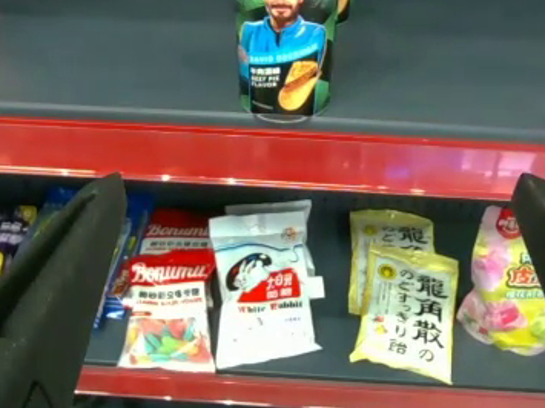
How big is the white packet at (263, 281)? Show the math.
Real span: about 21.1 cm
Edges: (259, 215), (268, 359)
Span in pixels = sqrt((268 - 259)^2 + (359 - 215)^2) = 144 px
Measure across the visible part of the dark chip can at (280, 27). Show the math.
Real span: about 6.0 cm
Edges: (237, 27), (335, 27)
Span in pixels = 335 - 237 = 98 px
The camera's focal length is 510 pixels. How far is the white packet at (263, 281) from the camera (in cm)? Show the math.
Depth = focal length * real span / span in pixels = 510 * 21.1 / 144 = 74.7 cm
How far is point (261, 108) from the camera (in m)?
0.344
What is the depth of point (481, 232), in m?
0.622
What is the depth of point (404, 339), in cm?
68.0
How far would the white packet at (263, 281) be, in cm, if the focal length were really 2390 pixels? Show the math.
Depth = focal length * real span / span in pixels = 2390 * 21.1 / 144 = 350.2 cm
